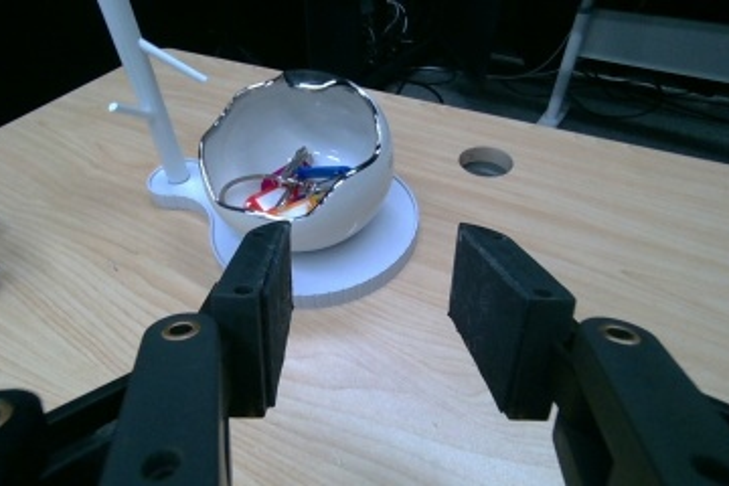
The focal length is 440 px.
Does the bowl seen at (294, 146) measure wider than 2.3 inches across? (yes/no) yes
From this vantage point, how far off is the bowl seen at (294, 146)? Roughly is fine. 15 inches
